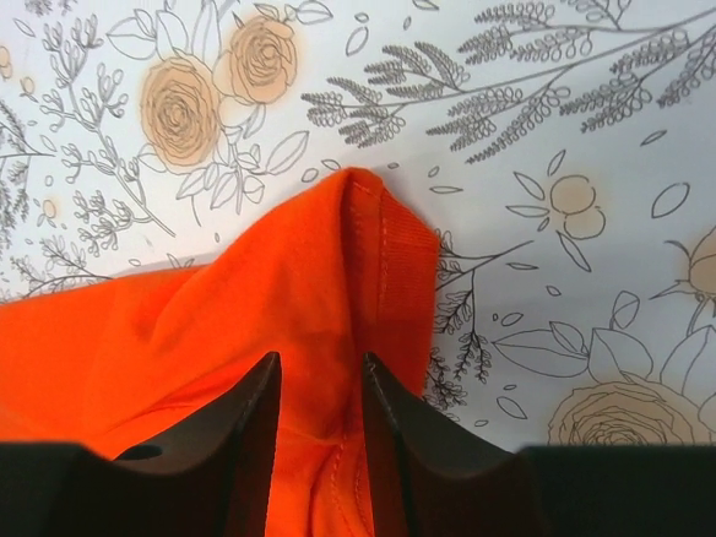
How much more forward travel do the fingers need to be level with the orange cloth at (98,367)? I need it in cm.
3.4
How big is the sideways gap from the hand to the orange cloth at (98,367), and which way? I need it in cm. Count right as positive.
-10.1
